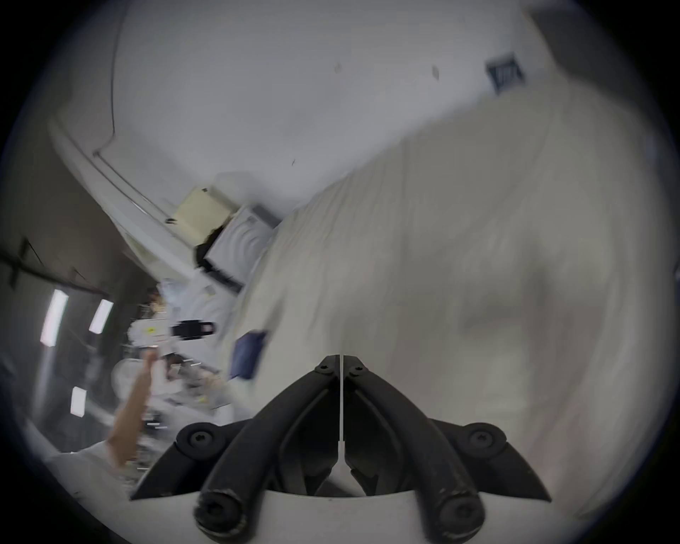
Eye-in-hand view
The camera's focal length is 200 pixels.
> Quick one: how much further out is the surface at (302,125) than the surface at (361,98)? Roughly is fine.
205 mm
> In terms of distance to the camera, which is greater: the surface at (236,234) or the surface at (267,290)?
the surface at (236,234)
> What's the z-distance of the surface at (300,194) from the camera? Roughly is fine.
1426 mm
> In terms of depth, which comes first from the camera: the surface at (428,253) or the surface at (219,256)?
the surface at (428,253)
